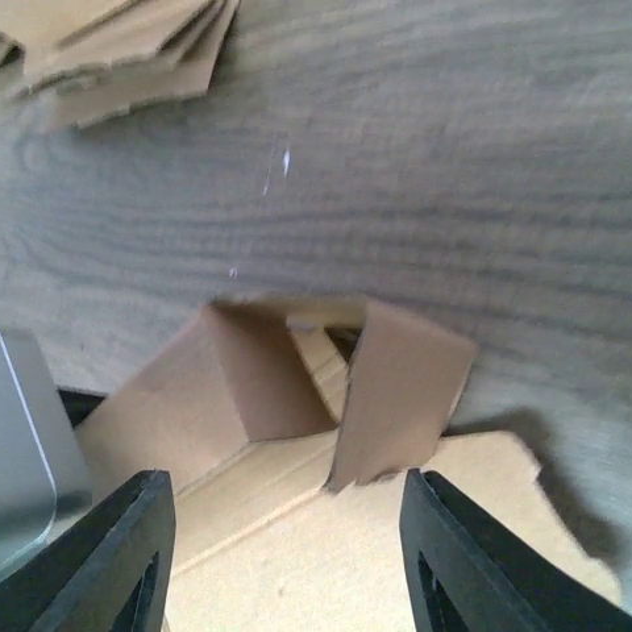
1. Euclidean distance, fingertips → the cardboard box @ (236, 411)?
approx. 47 mm
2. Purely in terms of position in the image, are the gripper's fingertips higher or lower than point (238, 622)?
higher
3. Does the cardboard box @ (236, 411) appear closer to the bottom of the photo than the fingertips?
no
